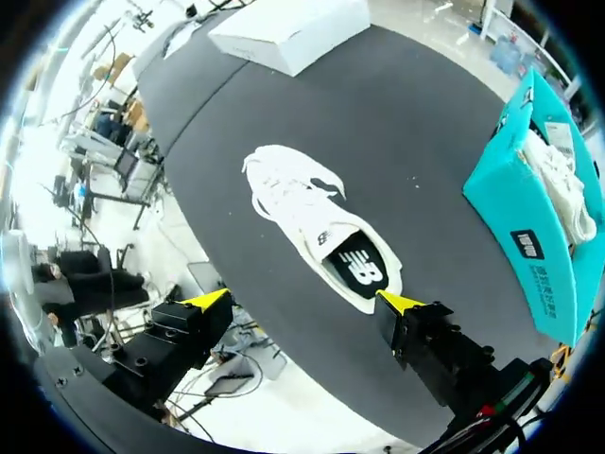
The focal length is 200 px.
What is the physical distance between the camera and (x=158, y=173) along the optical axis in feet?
4.86

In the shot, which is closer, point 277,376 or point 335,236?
point 335,236

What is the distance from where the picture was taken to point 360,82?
30.9 cm

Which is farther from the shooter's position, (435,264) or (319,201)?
(435,264)

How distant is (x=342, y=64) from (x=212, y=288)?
108.9 centimetres

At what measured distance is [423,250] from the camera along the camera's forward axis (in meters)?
0.26

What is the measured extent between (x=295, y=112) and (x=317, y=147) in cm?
9.4

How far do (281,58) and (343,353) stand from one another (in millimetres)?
556

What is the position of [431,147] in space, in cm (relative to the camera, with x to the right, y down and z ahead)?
(21.0, -12.5, 26.5)

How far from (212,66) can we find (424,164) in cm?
66.7

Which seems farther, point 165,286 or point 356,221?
point 165,286

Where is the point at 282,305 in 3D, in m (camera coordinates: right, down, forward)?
(-0.036, 0.137, 0.311)

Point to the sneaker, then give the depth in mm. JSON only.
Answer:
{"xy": [318, 227], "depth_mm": 206}

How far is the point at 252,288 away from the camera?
32.8cm

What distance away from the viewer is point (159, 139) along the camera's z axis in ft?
1.56

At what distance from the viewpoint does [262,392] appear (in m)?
1.09

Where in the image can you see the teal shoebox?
(539, 236)

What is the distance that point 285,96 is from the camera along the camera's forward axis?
0.35m

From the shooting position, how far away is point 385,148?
288 mm
